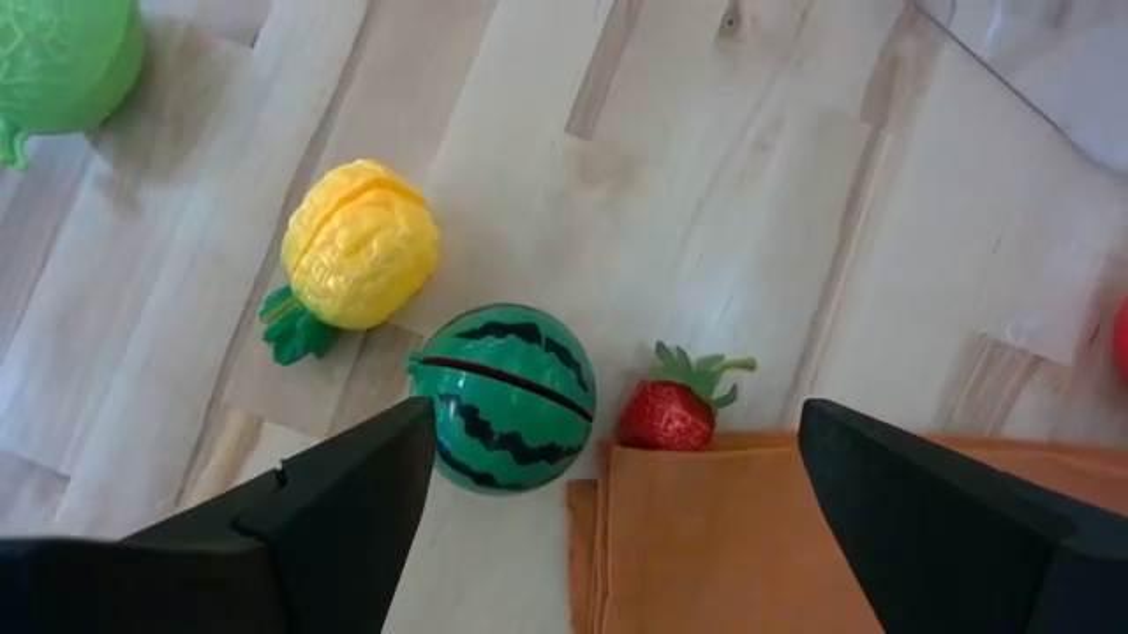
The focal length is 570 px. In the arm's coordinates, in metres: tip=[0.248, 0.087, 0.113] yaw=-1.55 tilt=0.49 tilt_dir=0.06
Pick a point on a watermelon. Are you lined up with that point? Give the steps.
Watermelon: pixel (508, 397)
Spot straight below the gripper: (602, 411)
Error right in the image ≈ -0.029 m
Error up in the image ≈ 0.005 m
Image right, in the arm's axes = (cos(yaw), sin(yaw)) = (cos(-1.55), sin(-1.55)) = (0.021, -1.000)
Image up, in the arm's axes = (-sin(yaw), cos(yaw)) = (1.000, 0.021)
Move = error right · image right + error up · image up = -0.029 · (0.021, -1.000) + 0.005 · (1.000, 0.021) = (0.004, 0.029) m
Target = tip + move = (0.248, 0.087) + (0.004, 0.029) = (0.252, 0.116) m
Distance to move = √(0.004² + 0.029²) = 0.029 m
Lined up (within 0.02 m)? 0.029 ≥ 0.02, so no
